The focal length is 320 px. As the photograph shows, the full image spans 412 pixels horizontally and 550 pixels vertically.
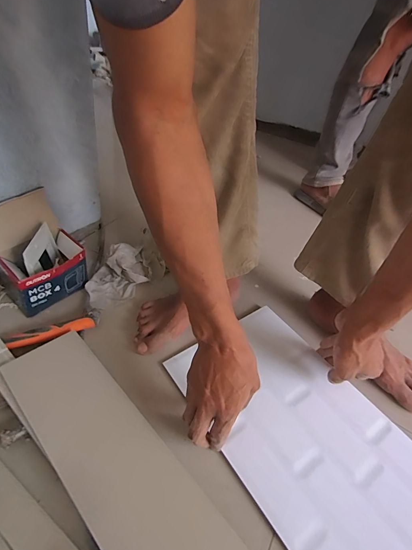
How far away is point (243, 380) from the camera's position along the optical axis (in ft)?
1.30

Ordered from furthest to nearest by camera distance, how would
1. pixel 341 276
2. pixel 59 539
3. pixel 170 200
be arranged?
pixel 341 276
pixel 59 539
pixel 170 200

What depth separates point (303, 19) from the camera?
120.9cm

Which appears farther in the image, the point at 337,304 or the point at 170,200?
the point at 337,304

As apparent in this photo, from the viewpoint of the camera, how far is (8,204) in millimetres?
521

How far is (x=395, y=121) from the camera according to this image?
17.38 inches

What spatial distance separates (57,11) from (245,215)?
0.44 metres

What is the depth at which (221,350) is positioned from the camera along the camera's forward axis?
39.1 centimetres

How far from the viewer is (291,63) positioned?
1.30 meters

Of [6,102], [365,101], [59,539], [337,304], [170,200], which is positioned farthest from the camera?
[365,101]

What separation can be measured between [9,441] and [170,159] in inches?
16.21

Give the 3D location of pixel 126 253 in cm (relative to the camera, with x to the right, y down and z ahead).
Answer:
(-17.3, -4.7, 66.9)

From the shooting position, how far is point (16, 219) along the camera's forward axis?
0.54 meters

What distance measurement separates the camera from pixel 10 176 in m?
0.51

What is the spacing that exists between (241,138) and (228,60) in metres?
0.10

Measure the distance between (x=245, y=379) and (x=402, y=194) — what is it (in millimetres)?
328

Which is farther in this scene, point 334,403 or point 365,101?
point 365,101

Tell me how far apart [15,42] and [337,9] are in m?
1.27

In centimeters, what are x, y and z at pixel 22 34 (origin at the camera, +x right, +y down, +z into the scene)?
(-27.5, -36.0, 43.2)

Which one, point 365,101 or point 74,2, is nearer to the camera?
point 74,2

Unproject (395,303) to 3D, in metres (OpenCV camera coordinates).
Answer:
(0.222, 0.032, 0.394)

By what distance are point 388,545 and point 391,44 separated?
96.2 cm

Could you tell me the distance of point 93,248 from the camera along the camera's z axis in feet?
2.56
